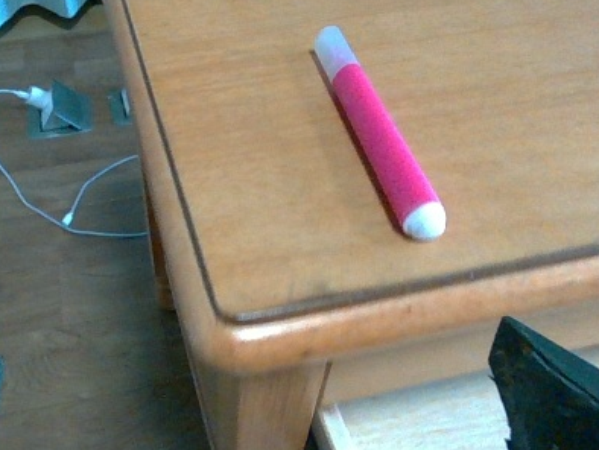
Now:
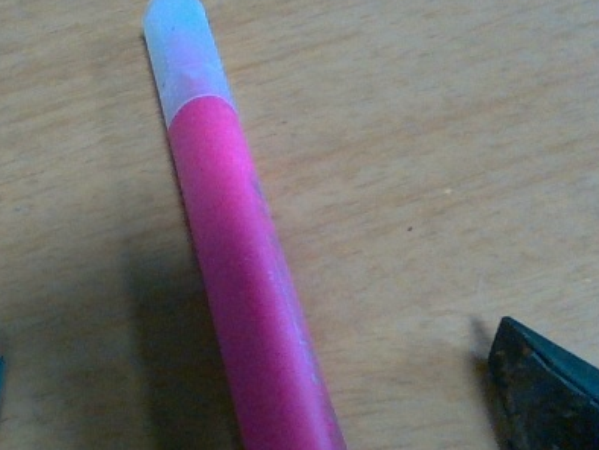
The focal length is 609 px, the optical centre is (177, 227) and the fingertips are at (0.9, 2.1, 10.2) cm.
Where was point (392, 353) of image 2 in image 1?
[437, 162]
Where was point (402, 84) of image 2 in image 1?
[440, 77]
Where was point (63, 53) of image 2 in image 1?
[270, 55]
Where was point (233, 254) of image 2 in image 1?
[368, 111]
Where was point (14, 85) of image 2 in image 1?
[247, 65]
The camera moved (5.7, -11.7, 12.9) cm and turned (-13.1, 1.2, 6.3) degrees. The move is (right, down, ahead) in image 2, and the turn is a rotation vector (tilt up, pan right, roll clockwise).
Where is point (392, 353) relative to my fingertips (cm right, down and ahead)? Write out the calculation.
Same point in image 1: (437, 162)
Lens distortion: small
With the camera's turn undone = (437, 162) rotated by (13.1, -1.2, -6.3) degrees = (420, -13)
Disparity in y = -13 - 353 = -366 px
Pixels from centre = -13 - 227 = -240 px
Depth = (focal length * move down - pixels from centre * move ahead) / disparity = (609 * (-11.7) - (-240) * 12.9) / (-366) = (-7125.3 - (-3096)) / (-366) = -4029.3 / (-366) = 11.0 cm
Right of the camera = (x - centre x) * depth / focal length = (392 - 177) * 11.0 / 609 = 3.9 cm
Down from the camera = (y - centre y) * depth / focal length = (353 - 227) * 11.0 / 609 = 2.3 cm
From the fingertips = (right, down, depth) - fingertips = (3.9, 2.3, 11.0) - (0.9, 2.1, 10.2) = (3.0, 0.2, 0.8) cm
Is that point where the fingertips would close? maybe
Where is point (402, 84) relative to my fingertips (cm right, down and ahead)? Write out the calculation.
Same point in image 1: (440, 77)
Lens distortion: small
With the camera's turn undone = (440, 77) rotated by (13.1, -1.2, -6.3) degrees = (421, -111)
Disparity in y = -111 - 84 = -195 px
Pixels from centre = -111 - 227 = -338 px
Depth = (focal length * move down - pixels from centre * move ahead) / disparity = (609 * (-11.7) - (-338) * 12.9) / (-195) = (-7125.3 - (-4360.2)) / (-195) = -2765.1 / (-195) = 14.2 cm
Right of the camera = (x - centre x) * depth / focal length = (402 - 177) * 14.2 / 609 = 5.2 cm
Down from the camera = (y - centre y) * depth / focal length = (84 - 227) * 14.2 / 609 = -3.3 cm
From the fingertips = (right, down, depth) - fingertips = (5.2, -3.3, 14.2) - (0.9, 2.1, 10.2) = (4.3, -5.4, 4.0) cm
Is that point where the fingertips would close? no
